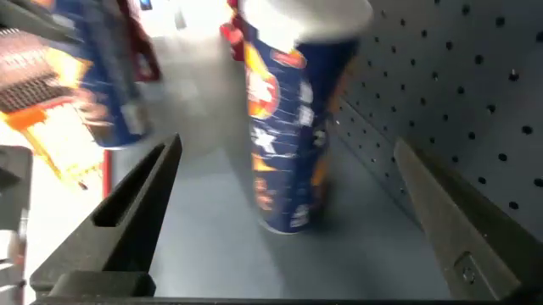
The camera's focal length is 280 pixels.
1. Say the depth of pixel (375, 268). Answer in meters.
Roughly 0.279 meters
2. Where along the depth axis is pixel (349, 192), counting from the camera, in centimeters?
Roughly 34.1 centimeters
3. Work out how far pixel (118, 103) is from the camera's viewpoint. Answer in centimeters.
Roughly 26.5 centimeters
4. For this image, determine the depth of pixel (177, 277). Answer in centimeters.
Roughly 26.9 centimeters
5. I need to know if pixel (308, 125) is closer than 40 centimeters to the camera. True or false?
True
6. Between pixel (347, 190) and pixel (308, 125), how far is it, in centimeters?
Roughly 18.7 centimeters
